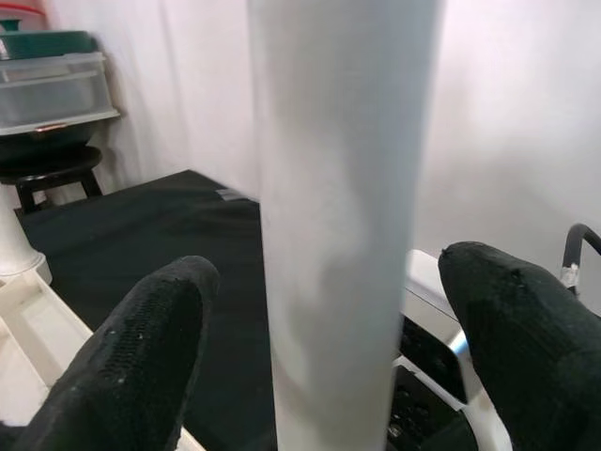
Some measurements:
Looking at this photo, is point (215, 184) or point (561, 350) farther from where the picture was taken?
point (215, 184)
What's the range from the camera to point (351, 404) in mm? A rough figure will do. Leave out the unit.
99
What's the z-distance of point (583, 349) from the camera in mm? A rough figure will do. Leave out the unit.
59
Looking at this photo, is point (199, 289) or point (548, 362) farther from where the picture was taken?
point (199, 289)
